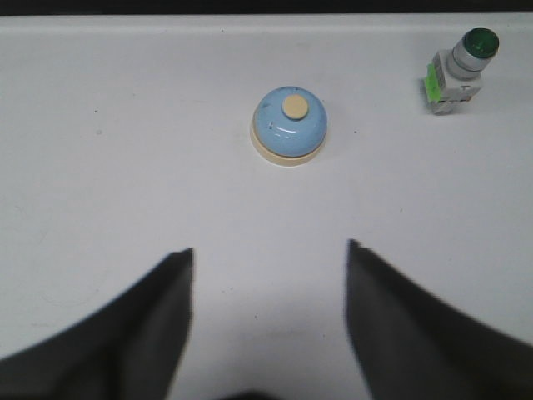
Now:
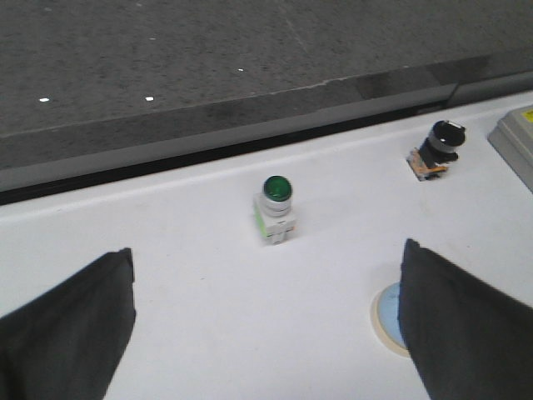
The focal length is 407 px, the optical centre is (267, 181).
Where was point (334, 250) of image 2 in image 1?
[501, 136]
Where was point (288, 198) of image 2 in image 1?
[490, 57]
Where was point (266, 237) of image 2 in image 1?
[435, 104]
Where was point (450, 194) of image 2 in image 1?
out of view
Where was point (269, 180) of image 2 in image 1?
[473, 31]
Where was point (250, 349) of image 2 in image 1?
[397, 208]
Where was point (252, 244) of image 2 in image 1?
[413, 109]
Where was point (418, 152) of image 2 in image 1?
out of view
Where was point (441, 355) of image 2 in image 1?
on the gripper
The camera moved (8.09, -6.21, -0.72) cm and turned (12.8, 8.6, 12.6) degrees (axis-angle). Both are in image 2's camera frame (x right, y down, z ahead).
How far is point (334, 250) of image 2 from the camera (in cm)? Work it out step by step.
Same point in image 1: (501, 136)
Lens distortion: small
Without the rotation = (501, 136) rotated by (-12.8, -8.6, -12.6) degrees = (419, 187)
Parallax in x = 419 - 334 = 85 px
Pixels from centre = 419 - 267 = 152 px
Depth = (focal length × move right - pixels from centre × move ahead) / parallax = (407 × 8.09 - 152 × (-0.72)) / 85 = (3292.63 - (-109.44)) / 85 = 3402.07 / 85 = 40.0 cm
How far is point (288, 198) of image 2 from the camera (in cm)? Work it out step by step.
Same point in image 1: (490, 57)
Lens distortion: small
Without the rotation = (490, 57) rotated by (-12.8, -8.6, -12.6) degrees = (389, 122)
Parallax in x = 389 - 288 = 101 px
Pixels from centre = 389 - 267 = 122 px
Depth = (focal length × move right - pixels from centre × move ahead) / parallax = (407 × 8.09 - 122 × (-0.72)) / 101 = (3292.63 - (-87.84)) / 101 = 3380.47 / 101 = 33.5 cm
